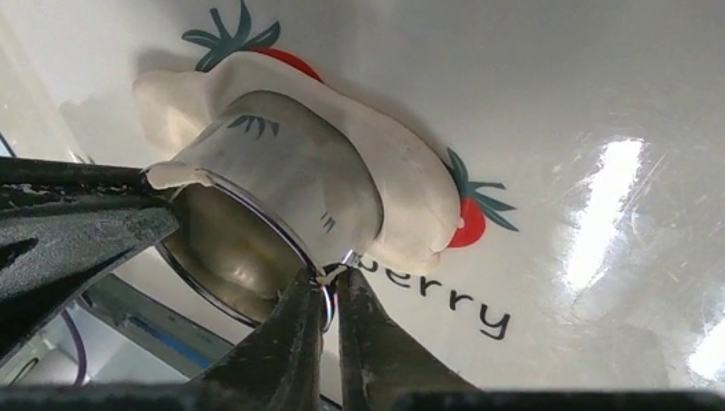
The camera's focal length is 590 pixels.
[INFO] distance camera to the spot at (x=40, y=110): 0.245 meters.
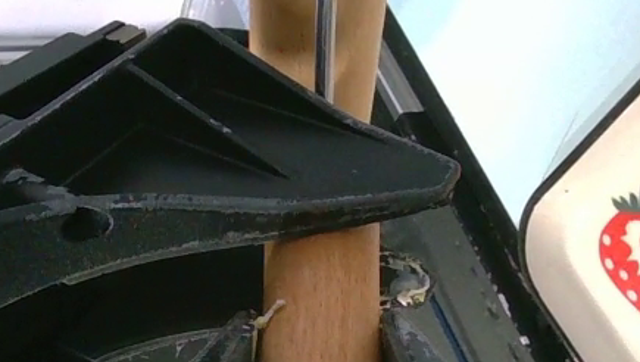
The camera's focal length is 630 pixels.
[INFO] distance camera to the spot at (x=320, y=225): 0.135 meters.
